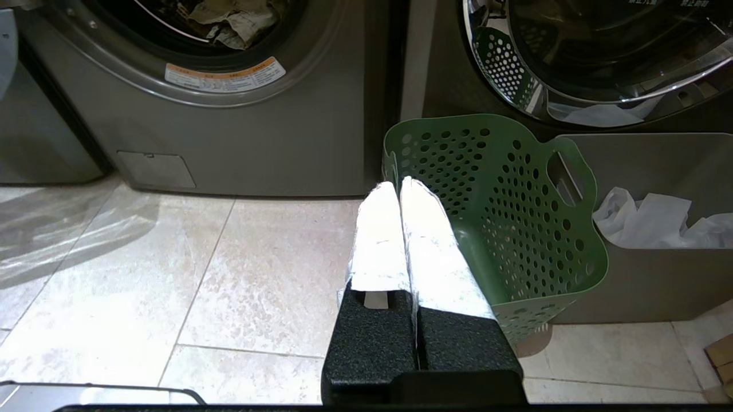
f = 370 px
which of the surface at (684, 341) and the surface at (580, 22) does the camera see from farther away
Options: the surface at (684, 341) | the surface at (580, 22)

the surface at (684, 341)

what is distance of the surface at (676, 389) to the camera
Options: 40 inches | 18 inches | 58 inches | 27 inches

27 inches

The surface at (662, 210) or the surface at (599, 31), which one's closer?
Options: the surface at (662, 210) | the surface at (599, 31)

the surface at (599, 31)

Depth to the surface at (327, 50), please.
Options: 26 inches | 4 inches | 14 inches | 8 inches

26 inches

